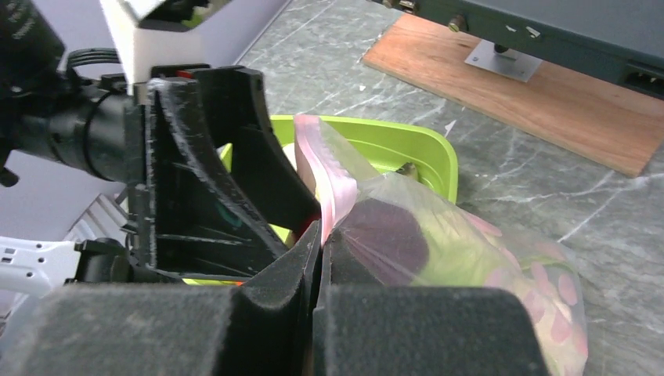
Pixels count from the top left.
Point (192, 72) sits 175 mm from the camera.
Between point (646, 265) and point (75, 98), the object deeper in the scene is point (646, 265).
Comparing how far point (395, 59) and point (26, 120) are from the camera, the nearer is point (26, 120).
Point (26, 120) and point (646, 265) sit about 538 mm from each other.
From point (395, 59) to point (599, 244) it is 406 mm.
The distance from point (192, 72) to point (75, 98) is 72 mm.
